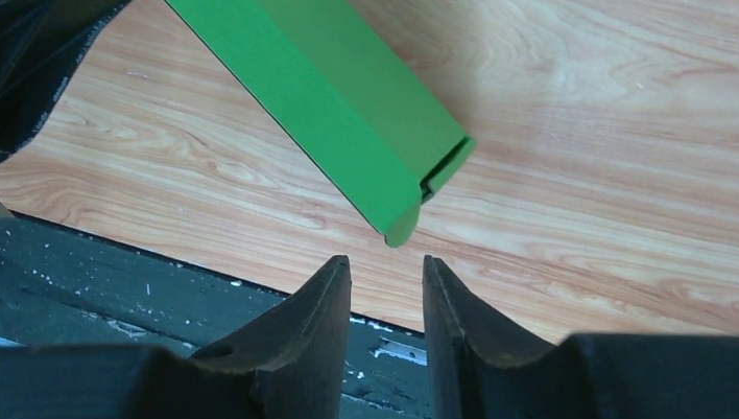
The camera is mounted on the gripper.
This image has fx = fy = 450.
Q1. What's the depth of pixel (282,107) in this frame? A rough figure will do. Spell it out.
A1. fifteen centimetres

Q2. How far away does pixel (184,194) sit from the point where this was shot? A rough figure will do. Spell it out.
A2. twenty-nine centimetres

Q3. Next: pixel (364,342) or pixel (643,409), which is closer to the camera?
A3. pixel (643,409)

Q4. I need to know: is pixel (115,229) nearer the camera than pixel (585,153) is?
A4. no

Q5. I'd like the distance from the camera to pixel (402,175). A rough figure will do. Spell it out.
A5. fifteen centimetres

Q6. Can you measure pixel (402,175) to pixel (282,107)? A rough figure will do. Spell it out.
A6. five centimetres

